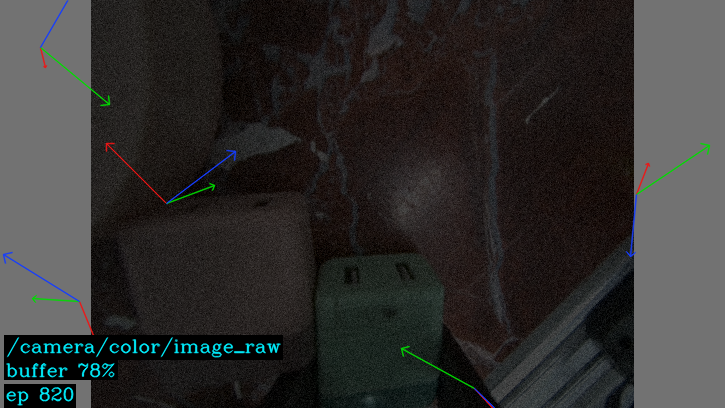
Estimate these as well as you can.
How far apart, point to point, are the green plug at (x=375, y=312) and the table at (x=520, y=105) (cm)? 8.6 cm
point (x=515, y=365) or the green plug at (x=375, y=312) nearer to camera the green plug at (x=375, y=312)
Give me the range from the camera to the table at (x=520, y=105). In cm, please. 8.3 cm
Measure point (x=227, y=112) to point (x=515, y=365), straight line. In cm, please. 16.8 cm
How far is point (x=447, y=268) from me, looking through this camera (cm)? 9.8 cm
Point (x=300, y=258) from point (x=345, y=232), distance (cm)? 2.7 cm
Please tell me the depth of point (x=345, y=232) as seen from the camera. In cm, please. 8.9 cm
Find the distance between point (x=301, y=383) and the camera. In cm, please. 6.8 cm
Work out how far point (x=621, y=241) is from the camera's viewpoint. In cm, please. 10.6 cm
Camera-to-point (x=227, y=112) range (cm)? 7.5 cm
